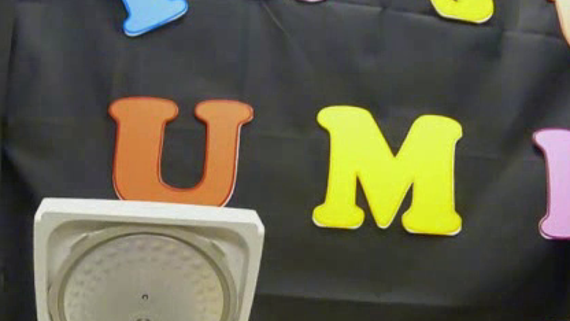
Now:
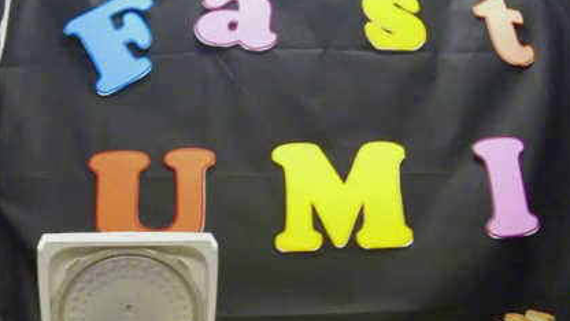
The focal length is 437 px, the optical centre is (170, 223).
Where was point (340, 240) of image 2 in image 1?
[383, 220]
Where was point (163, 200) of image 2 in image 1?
[190, 156]
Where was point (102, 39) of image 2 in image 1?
out of view
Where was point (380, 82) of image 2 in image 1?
[440, 52]
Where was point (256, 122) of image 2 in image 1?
[302, 79]
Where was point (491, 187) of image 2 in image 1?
[548, 182]
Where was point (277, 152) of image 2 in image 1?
[323, 114]
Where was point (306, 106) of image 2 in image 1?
[358, 67]
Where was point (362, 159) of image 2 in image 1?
[416, 133]
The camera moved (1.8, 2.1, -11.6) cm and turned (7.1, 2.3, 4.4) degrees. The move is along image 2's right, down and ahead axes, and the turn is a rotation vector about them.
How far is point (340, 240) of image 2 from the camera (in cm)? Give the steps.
Same point in image 1: (383, 220)
Lens distortion: too large to triangulate
Depth ≈ 99.5 cm
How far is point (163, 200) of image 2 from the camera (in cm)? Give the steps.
Same point in image 1: (190, 156)
Lens distortion: too large to triangulate
Depth ≈ 107.6 cm
